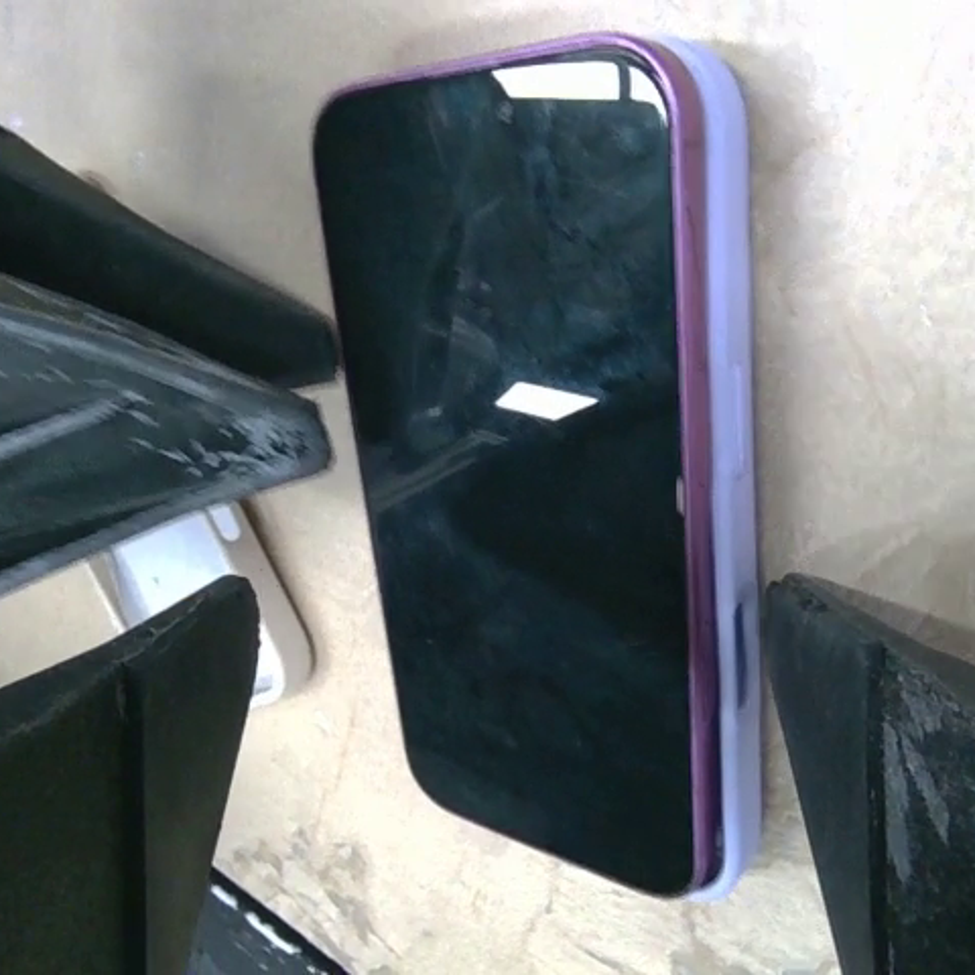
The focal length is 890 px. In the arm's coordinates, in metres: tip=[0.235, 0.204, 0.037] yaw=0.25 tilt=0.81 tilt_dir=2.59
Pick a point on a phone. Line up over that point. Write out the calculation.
Phone: at (533, 187)
Spot straight below the gripper: (533, 580)
Gap right in the picture ≈ 0.002 m
Gap up in the picture ≈ 0.065 m
Picture right, in the arm's axes = (cos(yaw), sin(yaw)) = (cos(0.25), sin(0.25)) = (0.969, 0.247)
Picture up, in the arm's axes = (-sin(yaw), cos(yaw)) = (-0.247, 0.969)
Move = gap right * picture right + gap up * picture up = 0.002 * (0.969, 0.247) + 0.065 * (-0.247, 0.969) = (-0.014, 0.063) m
Goal = tip + move = (0.235, 0.204) + (-0.014, 0.063) = (0.221, 0.267) m
Length of the move = sqrt((-0.014)^2 + 0.063^2) = 0.065 m
Lined up before moving (within 0.02 m)? 0.065 >= 0.02, so no
